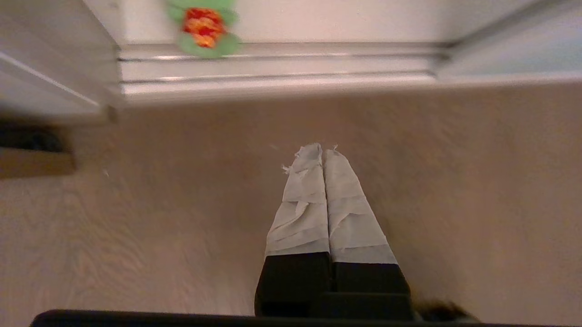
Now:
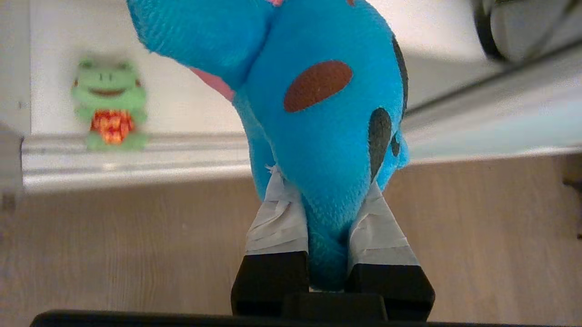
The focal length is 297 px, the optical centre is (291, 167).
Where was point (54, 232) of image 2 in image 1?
[154, 145]
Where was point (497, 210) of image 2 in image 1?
out of view
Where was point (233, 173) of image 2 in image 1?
[325, 87]
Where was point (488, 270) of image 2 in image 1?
out of view
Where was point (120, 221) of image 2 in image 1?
[212, 138]
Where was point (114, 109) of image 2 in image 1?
[205, 7]
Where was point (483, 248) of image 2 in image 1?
out of view
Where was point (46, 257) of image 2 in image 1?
[149, 169]
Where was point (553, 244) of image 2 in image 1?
out of view
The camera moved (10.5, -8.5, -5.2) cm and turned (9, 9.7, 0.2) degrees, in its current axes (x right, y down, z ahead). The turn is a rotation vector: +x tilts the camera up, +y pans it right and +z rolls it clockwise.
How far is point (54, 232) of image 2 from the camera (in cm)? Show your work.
Match in image 1: (154, 145)
Lens distortion: small
With the camera's turn undone = (154, 145) rotated by (-9, -9.7, -0.2) degrees = (87, 193)
Parallax in y = 193 − 232 = -39 px
Pixels from centre = 193 − 167 = 26 px
Depth = (focal length × move down − pixels from centre × move ahead) / parallax = (297 × (-8.5) − 26 × (-5.2)) / (-39) = (-2524.5 − (-135.2)) / (-39) = -2389.3 / (-39) = 61.3 cm
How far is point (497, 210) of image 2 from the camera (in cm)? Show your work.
Match in image 1: out of view, so can't triangulate
Depth by eye ≈ 127.3 cm
